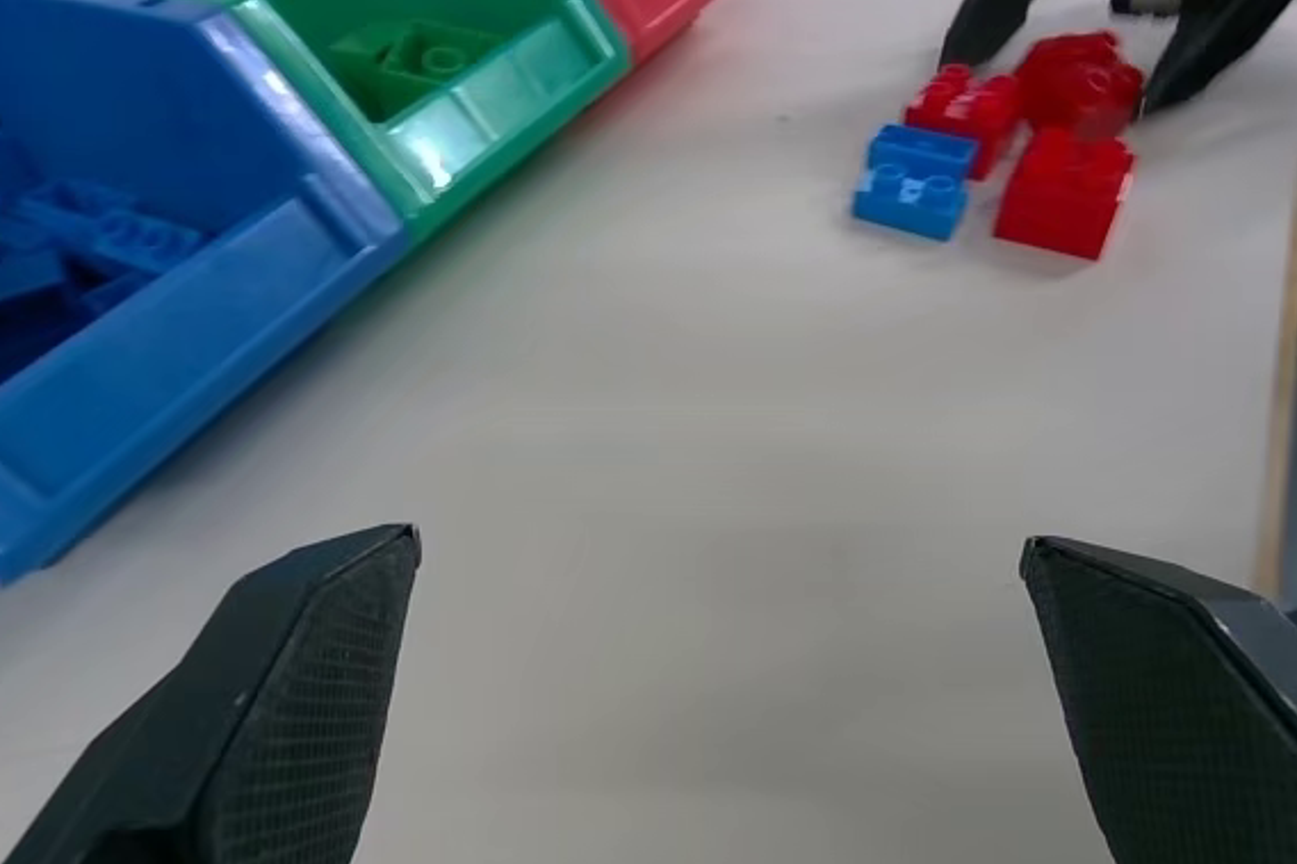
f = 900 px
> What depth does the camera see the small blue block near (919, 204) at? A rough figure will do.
I'd estimate 27 cm.
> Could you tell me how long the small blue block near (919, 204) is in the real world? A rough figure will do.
Around 3 cm long.
